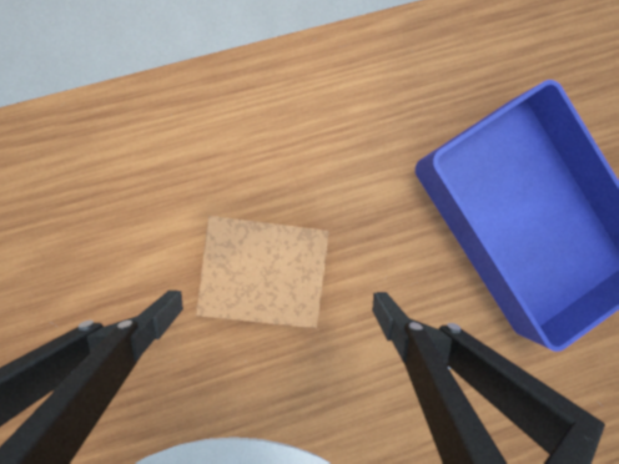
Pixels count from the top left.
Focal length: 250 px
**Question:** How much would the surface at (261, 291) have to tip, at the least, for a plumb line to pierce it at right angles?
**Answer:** 0 deg

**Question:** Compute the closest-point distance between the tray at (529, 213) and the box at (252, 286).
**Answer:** 8.9cm

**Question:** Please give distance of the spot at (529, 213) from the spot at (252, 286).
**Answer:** 23.2cm

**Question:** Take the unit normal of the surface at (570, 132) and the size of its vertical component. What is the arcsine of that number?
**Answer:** 0 deg

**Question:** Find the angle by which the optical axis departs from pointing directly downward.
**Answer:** 6 deg

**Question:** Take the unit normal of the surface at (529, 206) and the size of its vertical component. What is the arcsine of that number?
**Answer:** 90 deg

